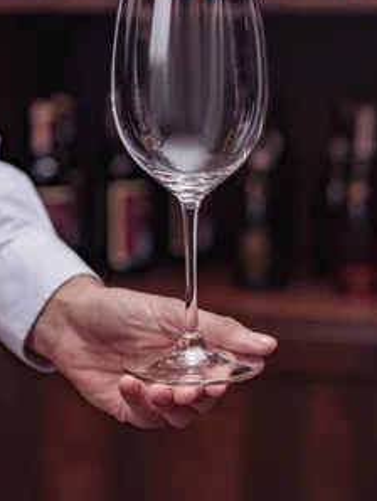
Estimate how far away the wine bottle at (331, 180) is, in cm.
221.7
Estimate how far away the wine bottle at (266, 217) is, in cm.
218.6
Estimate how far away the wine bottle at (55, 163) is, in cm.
215.6
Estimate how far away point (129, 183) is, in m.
2.158
